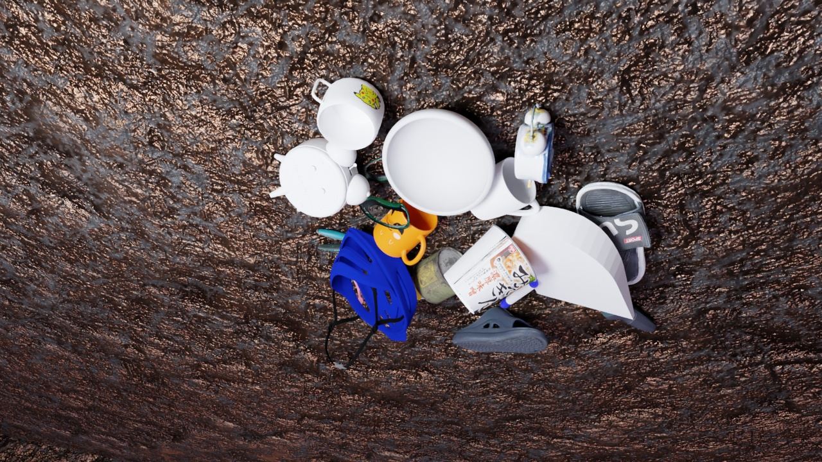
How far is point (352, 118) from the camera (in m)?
0.85
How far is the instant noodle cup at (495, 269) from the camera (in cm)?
102.5
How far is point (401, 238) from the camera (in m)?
1.01
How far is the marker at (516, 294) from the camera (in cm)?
116.9
